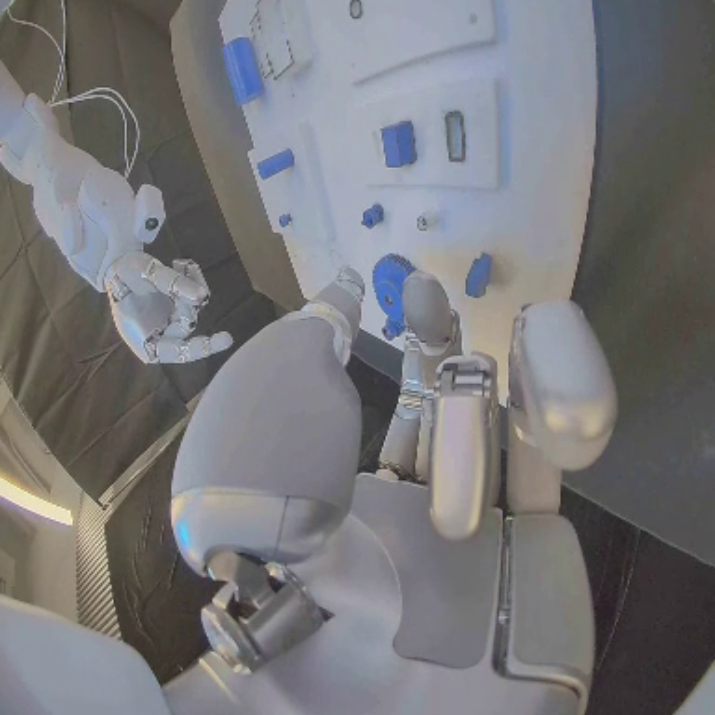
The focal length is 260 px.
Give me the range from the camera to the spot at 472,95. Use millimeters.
98 mm

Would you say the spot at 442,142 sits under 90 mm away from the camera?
No

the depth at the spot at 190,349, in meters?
0.247 m

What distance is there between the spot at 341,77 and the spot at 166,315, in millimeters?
270 mm

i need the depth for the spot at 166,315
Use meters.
0.247 m

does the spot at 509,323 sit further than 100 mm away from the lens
Yes

